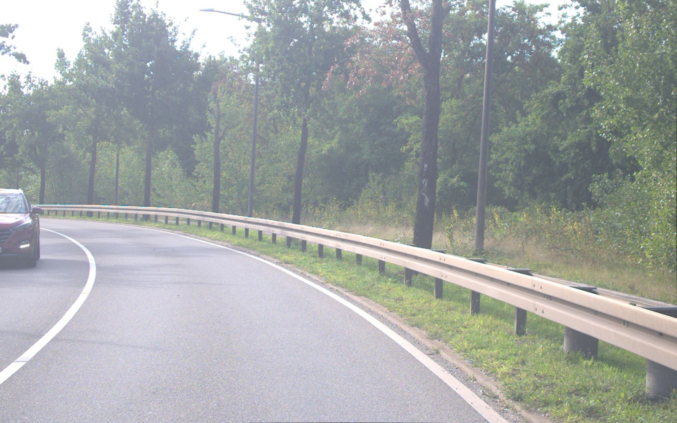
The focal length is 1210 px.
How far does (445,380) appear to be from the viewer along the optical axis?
32.6 ft

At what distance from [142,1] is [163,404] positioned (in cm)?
4776

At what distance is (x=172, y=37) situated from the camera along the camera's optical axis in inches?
2134

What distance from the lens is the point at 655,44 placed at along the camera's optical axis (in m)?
19.7

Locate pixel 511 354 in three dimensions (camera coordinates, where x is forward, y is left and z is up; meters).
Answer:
(10.65, -1.55, -1.29)

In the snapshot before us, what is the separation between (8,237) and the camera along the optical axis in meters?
24.9

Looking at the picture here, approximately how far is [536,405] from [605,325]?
2.88ft

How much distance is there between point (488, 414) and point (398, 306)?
689 cm

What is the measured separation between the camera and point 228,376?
33.6ft

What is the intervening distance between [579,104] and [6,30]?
66.4 feet

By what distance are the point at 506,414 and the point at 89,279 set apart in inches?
584

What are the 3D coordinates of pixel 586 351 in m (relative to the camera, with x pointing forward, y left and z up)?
(9.71, -2.01, -1.15)

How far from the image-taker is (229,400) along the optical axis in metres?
9.01

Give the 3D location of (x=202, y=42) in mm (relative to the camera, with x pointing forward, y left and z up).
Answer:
(54572, 6022, 7376)

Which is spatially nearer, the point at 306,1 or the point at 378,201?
the point at 306,1

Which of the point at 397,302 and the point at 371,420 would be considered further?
the point at 397,302

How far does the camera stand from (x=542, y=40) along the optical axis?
181 ft

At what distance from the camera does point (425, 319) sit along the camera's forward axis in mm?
13964

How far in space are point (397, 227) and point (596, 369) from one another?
31432mm

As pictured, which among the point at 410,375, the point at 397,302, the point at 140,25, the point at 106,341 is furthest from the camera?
the point at 140,25

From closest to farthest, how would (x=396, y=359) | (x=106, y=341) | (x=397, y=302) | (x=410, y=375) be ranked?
(x=410, y=375)
(x=396, y=359)
(x=106, y=341)
(x=397, y=302)

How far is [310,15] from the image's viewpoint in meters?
31.6

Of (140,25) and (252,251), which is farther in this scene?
(140,25)
